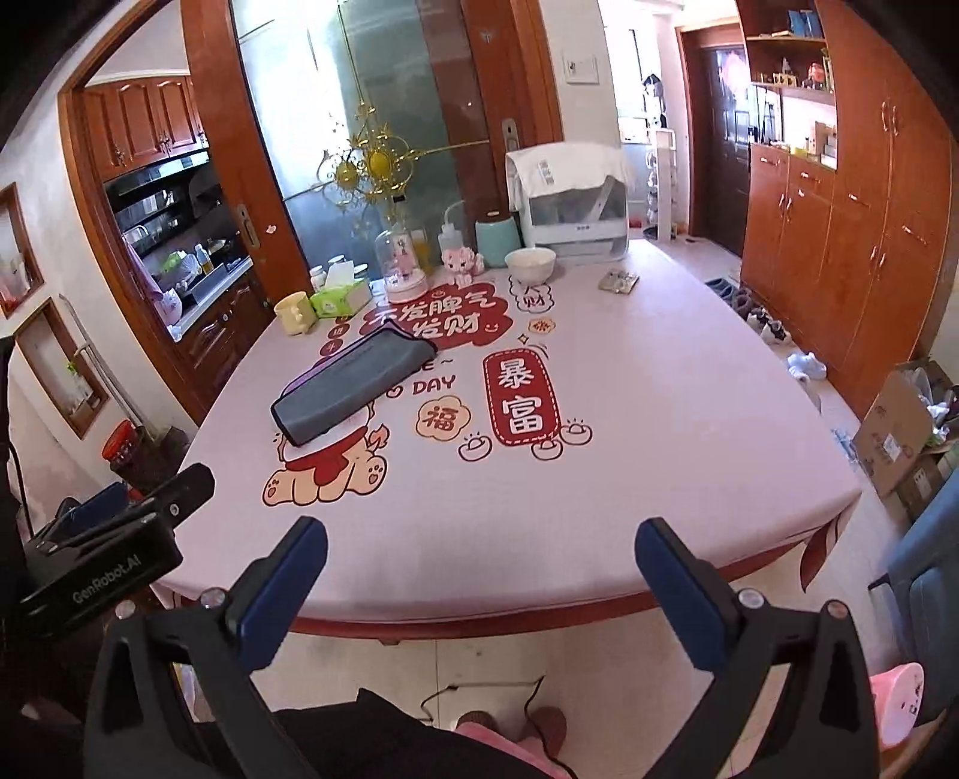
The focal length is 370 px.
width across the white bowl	4.0 in
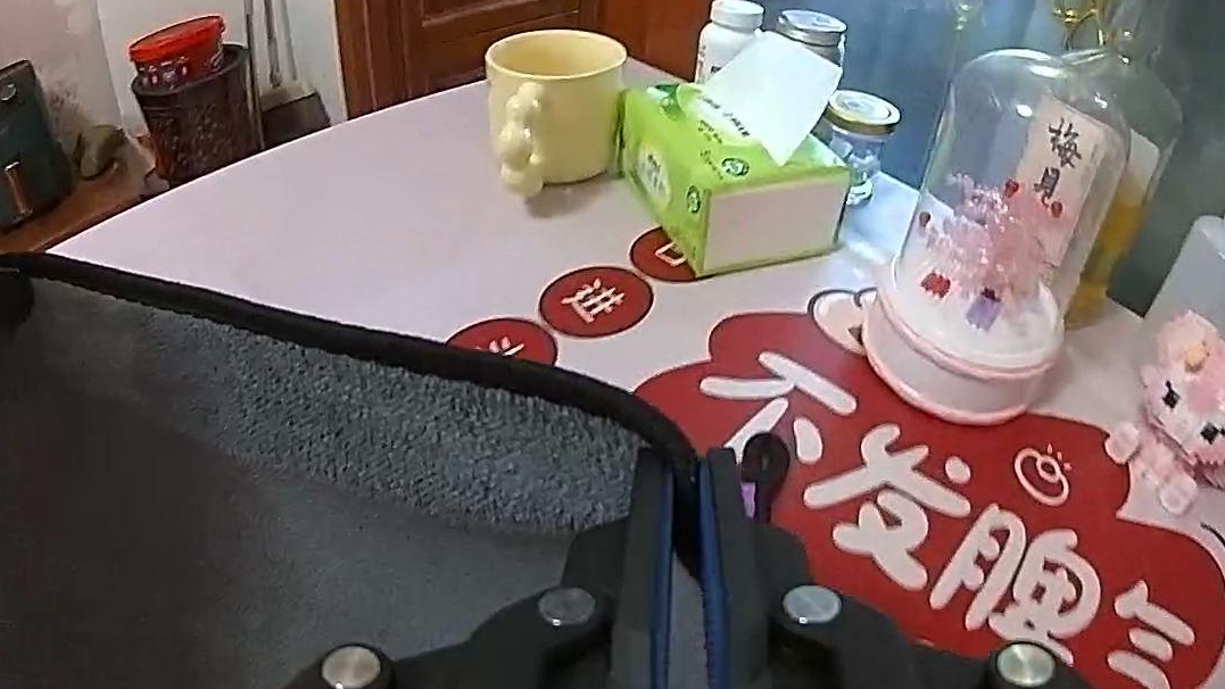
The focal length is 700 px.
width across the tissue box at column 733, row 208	3.2 in
